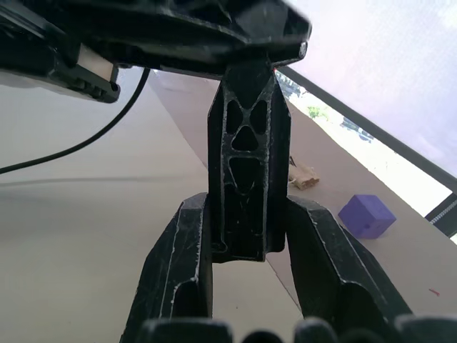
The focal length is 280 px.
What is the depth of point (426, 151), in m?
0.70
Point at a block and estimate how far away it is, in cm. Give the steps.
Position in the image: (365, 216)
Edges: (350, 199), (381, 233)
Size in pixels = √((381 − 350)² + (233 − 199)²) = 46 px
Physical size ≈ 6.7 cm
Depth = focal length × physical size ÷ size in pixels = 280 × 6.7 ÷ 46 = 40.8 cm
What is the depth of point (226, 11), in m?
0.08
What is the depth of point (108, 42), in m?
0.09
